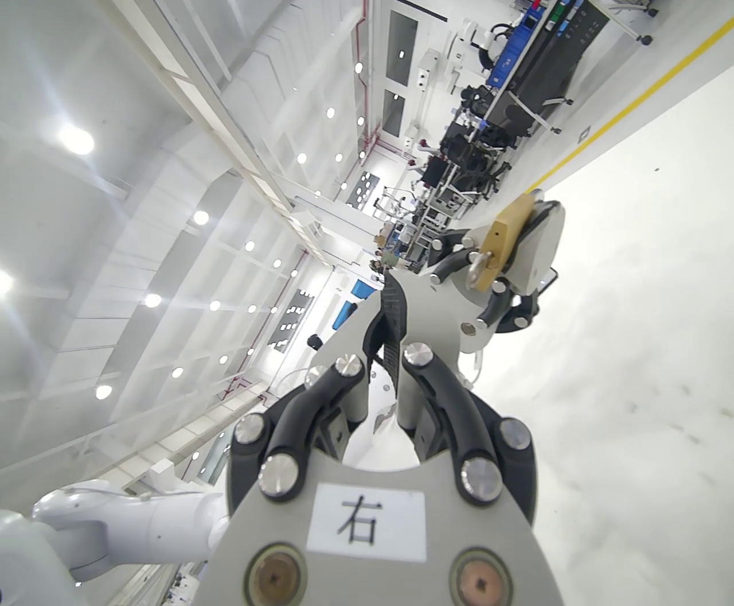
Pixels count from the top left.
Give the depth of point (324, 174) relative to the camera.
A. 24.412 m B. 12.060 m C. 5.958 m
C
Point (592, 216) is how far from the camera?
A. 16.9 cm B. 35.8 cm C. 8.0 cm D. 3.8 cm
B
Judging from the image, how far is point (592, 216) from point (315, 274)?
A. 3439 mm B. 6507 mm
B
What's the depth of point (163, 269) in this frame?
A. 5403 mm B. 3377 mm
B
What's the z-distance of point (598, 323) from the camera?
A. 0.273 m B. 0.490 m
A
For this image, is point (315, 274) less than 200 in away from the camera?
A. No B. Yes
A
